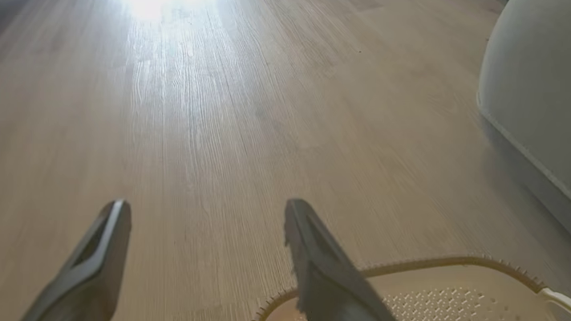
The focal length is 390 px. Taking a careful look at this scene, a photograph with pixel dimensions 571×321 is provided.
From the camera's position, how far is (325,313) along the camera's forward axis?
3.39 inches

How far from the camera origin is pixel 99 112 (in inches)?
39.82

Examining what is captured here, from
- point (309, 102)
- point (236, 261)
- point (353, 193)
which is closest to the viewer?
point (236, 261)

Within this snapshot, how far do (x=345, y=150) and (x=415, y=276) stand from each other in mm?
394

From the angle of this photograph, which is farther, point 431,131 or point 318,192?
point 431,131

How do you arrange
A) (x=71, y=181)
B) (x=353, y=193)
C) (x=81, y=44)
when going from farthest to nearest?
(x=81, y=44)
(x=71, y=181)
(x=353, y=193)

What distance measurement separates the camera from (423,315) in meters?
0.476

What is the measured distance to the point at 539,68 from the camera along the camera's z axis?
1.763 feet

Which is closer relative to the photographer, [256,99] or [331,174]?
[331,174]

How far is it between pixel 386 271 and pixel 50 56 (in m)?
1.431

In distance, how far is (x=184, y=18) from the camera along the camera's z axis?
56.97 inches

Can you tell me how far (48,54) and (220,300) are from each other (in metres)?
1.267

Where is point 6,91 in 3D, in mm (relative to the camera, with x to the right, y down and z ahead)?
(-922, -234, 1177)

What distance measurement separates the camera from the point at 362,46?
111.5 centimetres

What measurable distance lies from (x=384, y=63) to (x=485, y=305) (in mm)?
704

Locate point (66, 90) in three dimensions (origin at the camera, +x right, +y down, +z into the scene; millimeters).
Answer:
(-674, -219, 1127)

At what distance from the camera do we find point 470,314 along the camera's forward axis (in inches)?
18.46

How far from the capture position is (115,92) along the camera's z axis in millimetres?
1085

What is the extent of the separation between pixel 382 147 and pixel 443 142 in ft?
0.357

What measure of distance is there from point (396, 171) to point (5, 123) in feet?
3.424

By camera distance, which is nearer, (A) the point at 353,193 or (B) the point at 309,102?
(A) the point at 353,193

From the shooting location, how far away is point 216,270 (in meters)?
0.618

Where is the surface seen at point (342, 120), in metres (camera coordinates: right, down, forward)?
(0.118, -0.085, 0.876)
